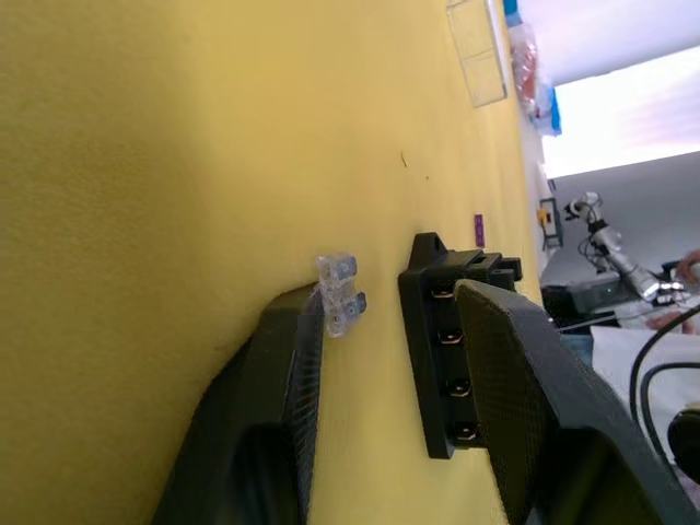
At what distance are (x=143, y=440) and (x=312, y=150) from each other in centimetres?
6.8

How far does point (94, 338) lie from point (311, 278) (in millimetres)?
47

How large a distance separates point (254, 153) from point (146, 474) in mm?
57

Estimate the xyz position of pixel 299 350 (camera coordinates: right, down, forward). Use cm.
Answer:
(-0.8, 1.5, 7.0)

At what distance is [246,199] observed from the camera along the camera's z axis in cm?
8.0

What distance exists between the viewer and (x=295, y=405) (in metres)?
0.07

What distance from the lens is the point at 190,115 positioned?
7.0 cm

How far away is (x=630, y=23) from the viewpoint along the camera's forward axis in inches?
36.16

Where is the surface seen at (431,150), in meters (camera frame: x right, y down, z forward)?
(0.034, -0.045, 0.180)

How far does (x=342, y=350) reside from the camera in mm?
102

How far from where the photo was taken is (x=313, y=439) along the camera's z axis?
74mm

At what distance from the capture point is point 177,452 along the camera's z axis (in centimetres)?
6.6

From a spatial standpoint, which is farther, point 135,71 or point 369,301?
point 369,301

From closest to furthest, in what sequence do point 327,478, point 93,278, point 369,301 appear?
point 93,278
point 327,478
point 369,301

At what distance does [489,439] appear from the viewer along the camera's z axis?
0.263 ft

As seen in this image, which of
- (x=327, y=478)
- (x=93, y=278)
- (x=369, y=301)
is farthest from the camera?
(x=369, y=301)

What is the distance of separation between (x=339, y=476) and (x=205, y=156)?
0.232 feet

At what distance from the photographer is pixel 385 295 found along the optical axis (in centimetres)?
12.7

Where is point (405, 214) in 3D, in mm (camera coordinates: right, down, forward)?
(19, -15, 147)

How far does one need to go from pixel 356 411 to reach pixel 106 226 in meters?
0.07

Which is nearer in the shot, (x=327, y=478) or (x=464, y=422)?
(x=327, y=478)

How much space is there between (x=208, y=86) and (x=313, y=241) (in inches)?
1.52

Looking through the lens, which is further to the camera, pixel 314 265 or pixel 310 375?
pixel 314 265
